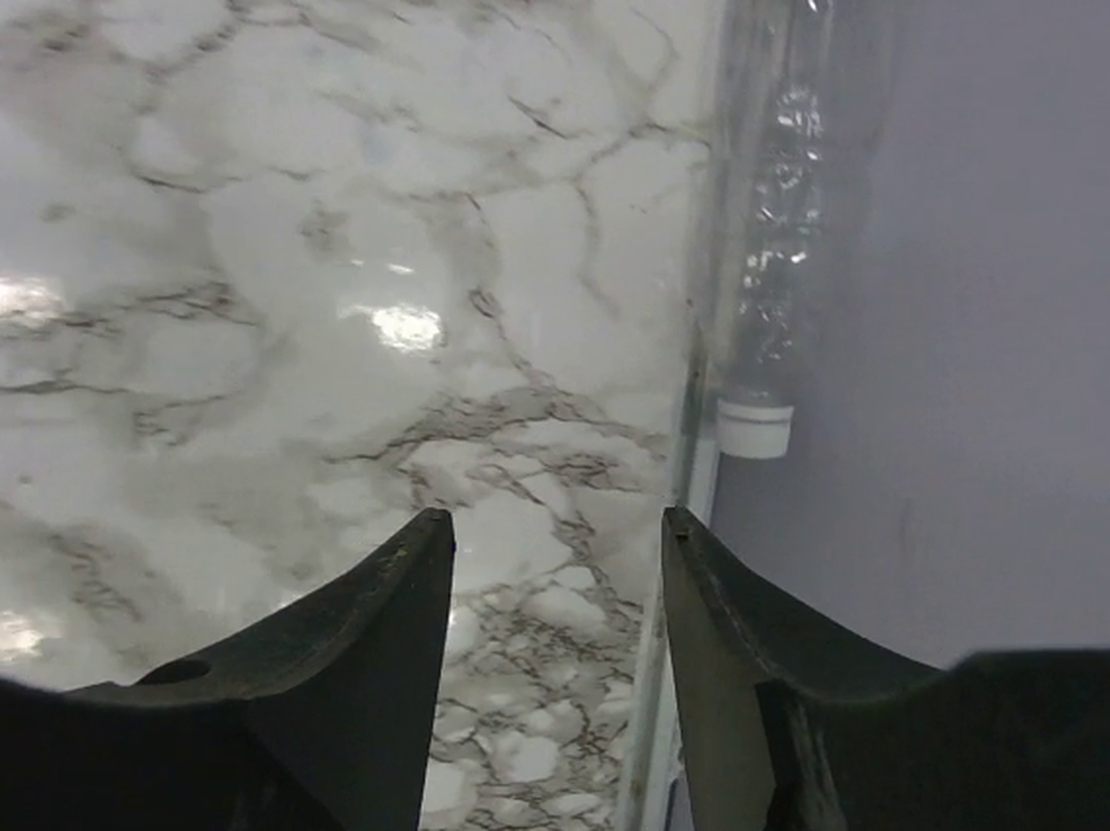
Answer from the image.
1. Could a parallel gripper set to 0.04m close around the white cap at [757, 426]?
yes
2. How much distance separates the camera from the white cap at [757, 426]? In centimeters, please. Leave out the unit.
31.1
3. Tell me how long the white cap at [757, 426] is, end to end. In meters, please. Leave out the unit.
0.029
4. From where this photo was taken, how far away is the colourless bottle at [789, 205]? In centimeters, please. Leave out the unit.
31.2
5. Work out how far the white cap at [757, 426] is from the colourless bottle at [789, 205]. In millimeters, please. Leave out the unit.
91
